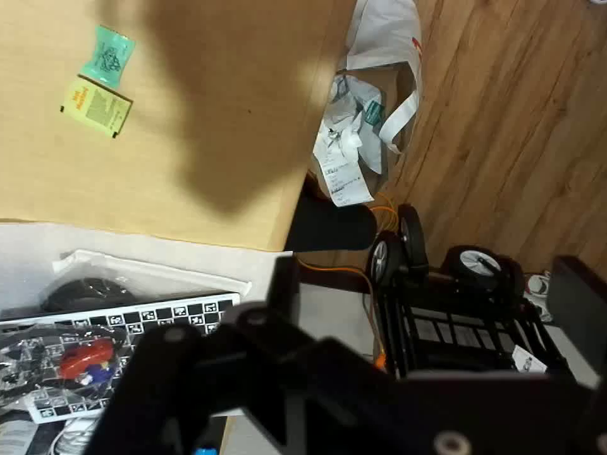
[request] Work out how far the spot at 183,166 is from the camera's viewpoint. Round it. Write numbers in words.
[reply] Twenty-two inches
[request] Estimate how far from the lens the spot at 497,63 is. Round it. Write numbers in words.
[reply] Fifty-one inches
[request] Which is the far one, the spot at 214,318 or the spot at 606,401?
[reply] The spot at 214,318
[request] What distance is the spot at 408,154 from the camera at? Round it. Write numbers in words.
[reply] Fifty-six inches
[request] Please report the distance between the lens and the spot at 533,31. Round it. Write numbers in words.
[reply] Forty-nine inches
[request] How much distance lies between the spot at 18,78 and the spot at 214,318, point to point? Round it. Write numbers in words.
[reply] Fourteen inches
